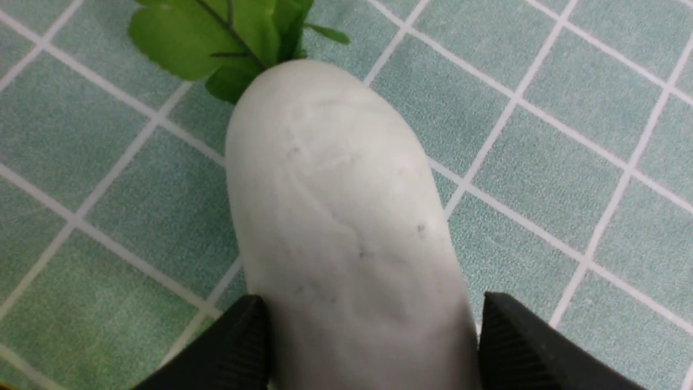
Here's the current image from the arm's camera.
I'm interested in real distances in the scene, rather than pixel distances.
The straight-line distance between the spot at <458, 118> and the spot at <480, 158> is 16 mm.
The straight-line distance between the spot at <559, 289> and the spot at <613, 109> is 71 mm.
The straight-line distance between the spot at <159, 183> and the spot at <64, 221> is 29 mm.
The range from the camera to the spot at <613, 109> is 179 mm.
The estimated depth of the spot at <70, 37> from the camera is 161 mm.
